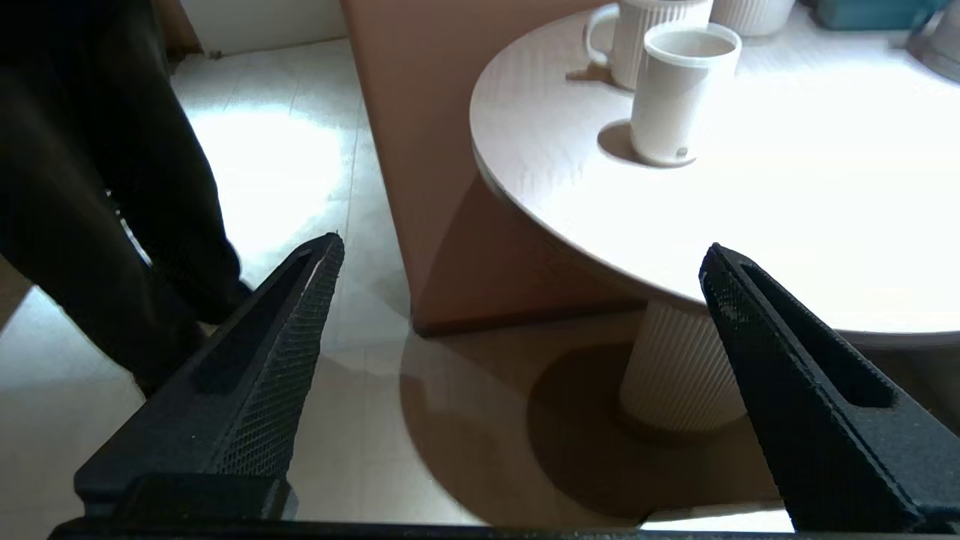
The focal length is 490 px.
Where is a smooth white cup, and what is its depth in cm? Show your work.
Pixel: (678, 83)
Edge pixels: (638, 86), (721, 101)
Size in pixels = √((721 − 638)² + (101 − 86)²) = 84 px
Real size ≈ 6.9 cm
Distance = focal length × real size ÷ size in pixels = 490 × 6.9 ÷ 84 = 40.2 cm
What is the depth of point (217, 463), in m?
0.063
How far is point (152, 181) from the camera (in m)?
0.884
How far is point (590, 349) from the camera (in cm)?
116.9
